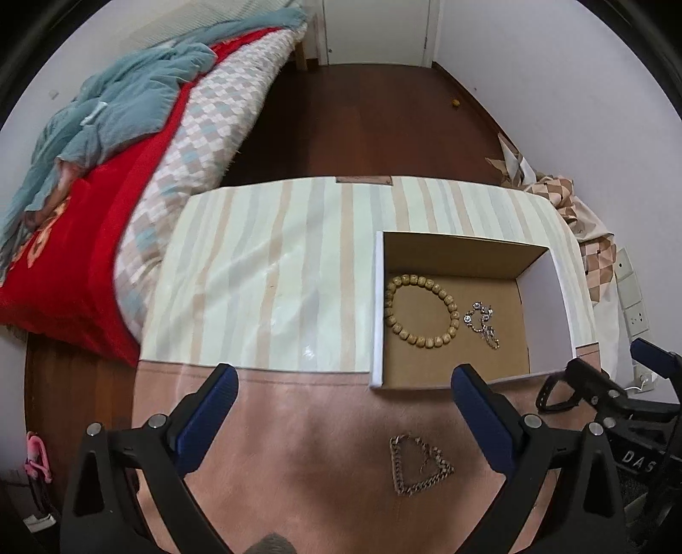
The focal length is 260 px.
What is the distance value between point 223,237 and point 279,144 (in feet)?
3.131

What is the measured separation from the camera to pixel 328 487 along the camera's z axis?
18.1 cm

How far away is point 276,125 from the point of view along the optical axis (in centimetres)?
109.8

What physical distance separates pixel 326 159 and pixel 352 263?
2.836ft

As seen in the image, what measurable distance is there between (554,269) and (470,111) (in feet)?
5.091

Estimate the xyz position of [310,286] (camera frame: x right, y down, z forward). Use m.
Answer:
(-0.033, -0.003, 0.257)

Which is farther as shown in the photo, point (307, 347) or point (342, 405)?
point (307, 347)

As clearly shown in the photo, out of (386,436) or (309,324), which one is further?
(309,324)

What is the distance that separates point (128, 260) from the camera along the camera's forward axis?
0.821 feet

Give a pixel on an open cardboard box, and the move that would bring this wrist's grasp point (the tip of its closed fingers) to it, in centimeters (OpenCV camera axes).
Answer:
(541, 294), offset (19.7, -3.0, 7.3)

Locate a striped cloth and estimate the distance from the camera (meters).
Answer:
(264,273), 0.264 meters

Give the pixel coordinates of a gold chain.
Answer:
(416, 465)

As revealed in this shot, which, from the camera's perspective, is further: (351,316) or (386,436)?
(351,316)

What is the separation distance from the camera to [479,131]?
3.543 ft

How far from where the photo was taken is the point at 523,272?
0.772ft

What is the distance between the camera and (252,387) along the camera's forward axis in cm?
21.8

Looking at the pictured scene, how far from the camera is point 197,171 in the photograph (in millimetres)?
351

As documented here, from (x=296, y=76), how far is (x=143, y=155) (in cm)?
169.6

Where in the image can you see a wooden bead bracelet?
(421,310)

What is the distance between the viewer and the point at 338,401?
0.214 metres

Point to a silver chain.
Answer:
(484,325)

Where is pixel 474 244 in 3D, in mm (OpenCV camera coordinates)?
(113, -39, 203)
